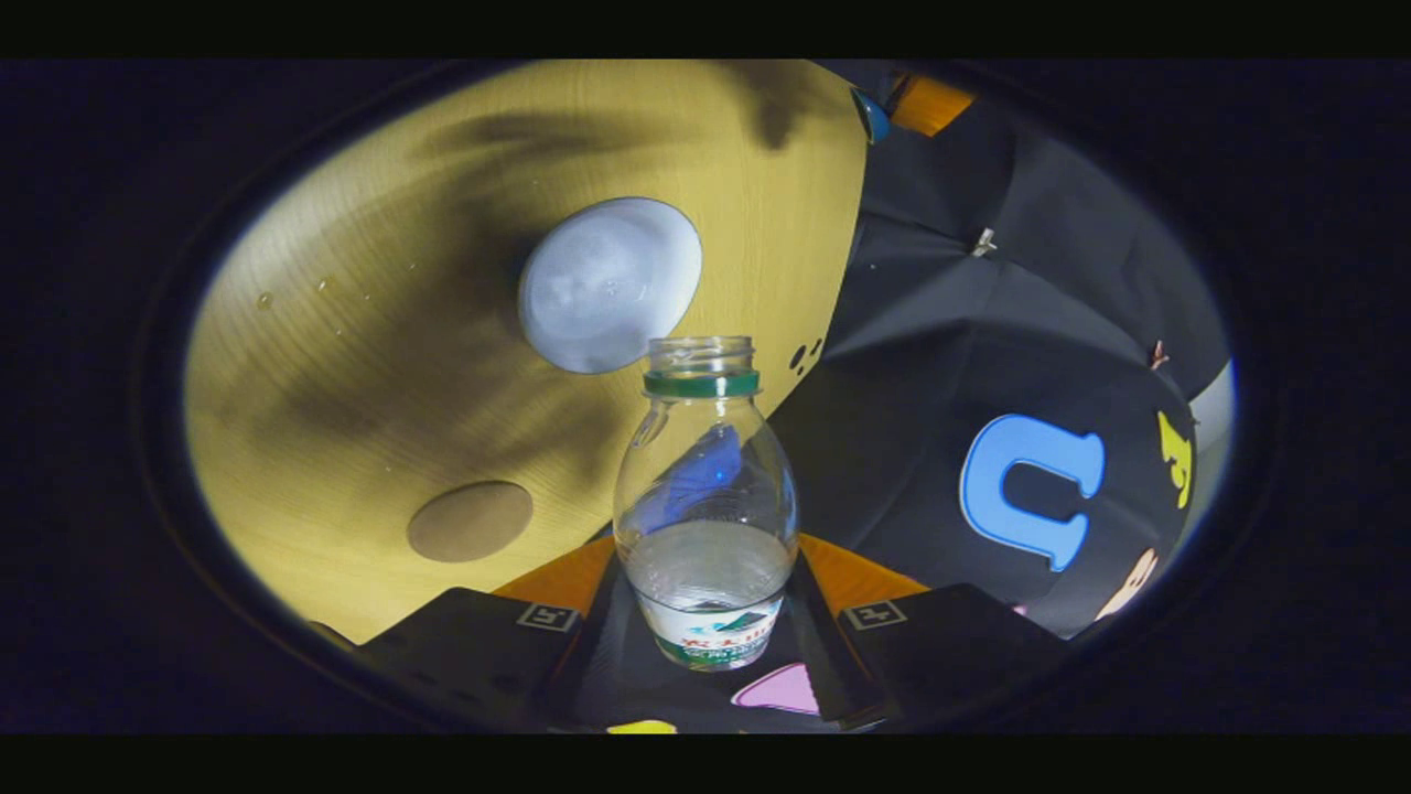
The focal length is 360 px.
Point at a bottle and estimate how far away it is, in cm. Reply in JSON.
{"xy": [702, 503], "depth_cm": 10.0}
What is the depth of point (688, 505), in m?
0.101
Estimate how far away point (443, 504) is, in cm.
15.3
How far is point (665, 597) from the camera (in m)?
0.104
